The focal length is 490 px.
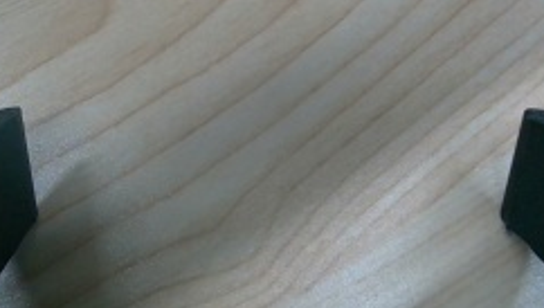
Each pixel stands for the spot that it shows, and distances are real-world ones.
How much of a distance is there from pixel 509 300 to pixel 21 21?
97 millimetres

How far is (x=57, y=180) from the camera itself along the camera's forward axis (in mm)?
79

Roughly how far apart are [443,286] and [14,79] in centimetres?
8.1

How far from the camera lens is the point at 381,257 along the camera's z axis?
0.263 feet

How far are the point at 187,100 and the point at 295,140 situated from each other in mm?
21

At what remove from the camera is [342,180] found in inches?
3.31

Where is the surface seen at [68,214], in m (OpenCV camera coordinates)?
(-0.033, 0.010, 0.078)

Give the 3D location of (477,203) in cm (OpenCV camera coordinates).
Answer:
(3.4, 0.8, 8.5)

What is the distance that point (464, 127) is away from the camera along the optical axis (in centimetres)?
8.9

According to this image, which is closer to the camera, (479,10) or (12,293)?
(12,293)

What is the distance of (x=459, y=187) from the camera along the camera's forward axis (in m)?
0.085

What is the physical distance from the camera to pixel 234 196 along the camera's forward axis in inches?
3.19

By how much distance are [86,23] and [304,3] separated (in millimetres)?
43

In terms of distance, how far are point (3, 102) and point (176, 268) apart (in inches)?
1.71

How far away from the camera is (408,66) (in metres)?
0.093

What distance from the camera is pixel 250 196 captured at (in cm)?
8.1

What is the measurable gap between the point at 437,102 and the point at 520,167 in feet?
0.073

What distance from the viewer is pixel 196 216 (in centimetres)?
7.9

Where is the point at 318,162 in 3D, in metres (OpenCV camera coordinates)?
(0.008, 0.001, 0.085)
